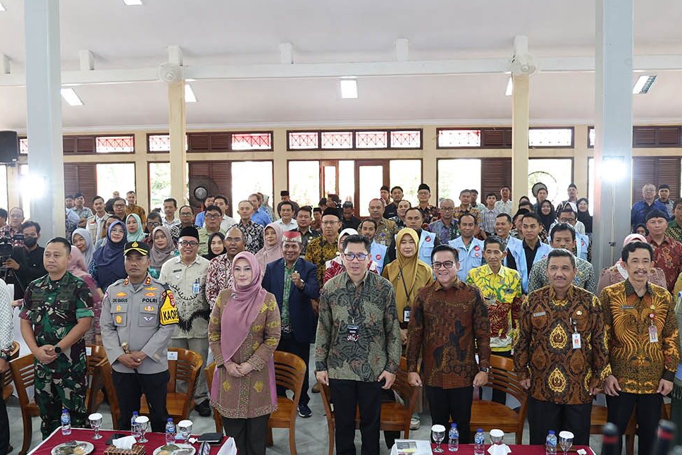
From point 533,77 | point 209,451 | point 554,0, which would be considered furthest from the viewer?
point 533,77

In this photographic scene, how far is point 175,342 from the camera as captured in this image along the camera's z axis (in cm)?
531

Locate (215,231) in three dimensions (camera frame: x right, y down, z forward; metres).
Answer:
(-1.41, 0.04, 7.19)

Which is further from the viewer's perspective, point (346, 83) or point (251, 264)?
point (346, 83)

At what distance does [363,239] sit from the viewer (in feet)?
13.4

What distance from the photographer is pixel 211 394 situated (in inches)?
171

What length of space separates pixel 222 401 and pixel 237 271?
866 millimetres

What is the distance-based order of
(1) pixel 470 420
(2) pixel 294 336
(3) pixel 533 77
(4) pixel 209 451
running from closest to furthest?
(4) pixel 209 451, (1) pixel 470 420, (2) pixel 294 336, (3) pixel 533 77

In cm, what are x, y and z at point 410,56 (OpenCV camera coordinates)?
(123, -307, 1171)

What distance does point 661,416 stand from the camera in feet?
14.6

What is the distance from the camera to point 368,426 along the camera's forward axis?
4.28m

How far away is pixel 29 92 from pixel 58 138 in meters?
0.52

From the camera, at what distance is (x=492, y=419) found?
177 inches

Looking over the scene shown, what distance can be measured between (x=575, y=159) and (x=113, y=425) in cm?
1236

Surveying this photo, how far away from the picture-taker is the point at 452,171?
14819 mm

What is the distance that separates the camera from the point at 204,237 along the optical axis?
24.9ft

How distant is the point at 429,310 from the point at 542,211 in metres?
5.54

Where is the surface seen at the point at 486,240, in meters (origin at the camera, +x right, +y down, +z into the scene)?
(1.18, 0.10, 5.45)

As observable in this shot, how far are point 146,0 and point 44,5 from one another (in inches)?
160

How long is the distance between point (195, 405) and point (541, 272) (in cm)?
306

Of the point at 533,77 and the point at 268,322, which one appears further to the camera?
the point at 533,77

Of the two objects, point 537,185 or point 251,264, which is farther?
point 537,185

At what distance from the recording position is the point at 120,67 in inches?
473
